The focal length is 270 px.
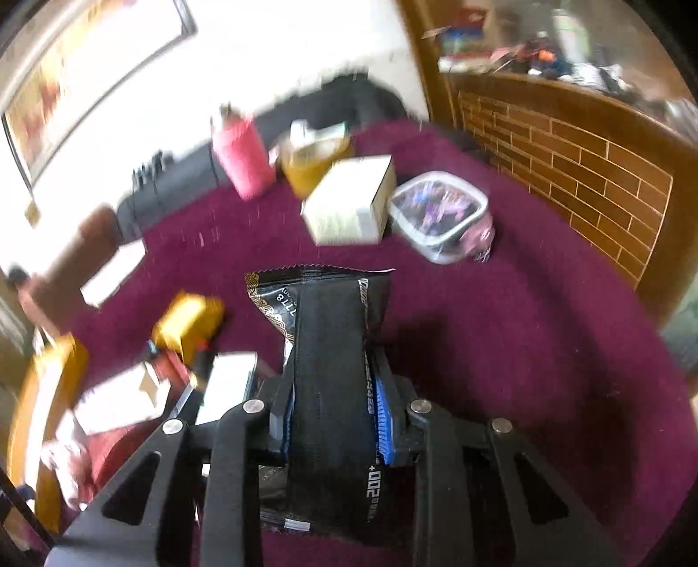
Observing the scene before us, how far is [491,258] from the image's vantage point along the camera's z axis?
0.20 metres

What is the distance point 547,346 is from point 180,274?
421 mm

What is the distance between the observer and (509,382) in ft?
0.43

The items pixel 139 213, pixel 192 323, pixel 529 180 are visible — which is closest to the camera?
pixel 192 323

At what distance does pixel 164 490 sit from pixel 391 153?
1.503 feet

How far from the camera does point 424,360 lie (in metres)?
0.16

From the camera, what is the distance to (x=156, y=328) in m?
0.27

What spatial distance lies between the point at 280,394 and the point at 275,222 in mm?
298

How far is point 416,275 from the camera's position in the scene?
0.696ft

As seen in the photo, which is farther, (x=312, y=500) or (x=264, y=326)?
(x=264, y=326)

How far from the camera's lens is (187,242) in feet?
1.35

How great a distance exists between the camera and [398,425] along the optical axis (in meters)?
0.07

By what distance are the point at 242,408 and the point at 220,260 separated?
293 millimetres

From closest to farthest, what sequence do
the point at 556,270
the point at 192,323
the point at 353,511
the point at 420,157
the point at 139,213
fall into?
the point at 353,511
the point at 556,270
the point at 192,323
the point at 420,157
the point at 139,213

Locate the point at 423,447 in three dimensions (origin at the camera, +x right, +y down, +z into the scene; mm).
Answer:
(21, 45, 64)

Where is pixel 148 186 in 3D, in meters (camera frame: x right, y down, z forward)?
(-1.158, -0.574, 1.196)

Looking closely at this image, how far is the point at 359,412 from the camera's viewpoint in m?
0.08

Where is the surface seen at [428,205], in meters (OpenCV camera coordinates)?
(0.071, -0.069, 0.227)

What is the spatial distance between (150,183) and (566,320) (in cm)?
177.5

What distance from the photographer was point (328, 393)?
0.09 meters

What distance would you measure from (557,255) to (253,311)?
269 mm

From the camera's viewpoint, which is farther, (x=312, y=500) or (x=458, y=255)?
(x=458, y=255)

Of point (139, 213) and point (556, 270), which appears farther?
point (139, 213)
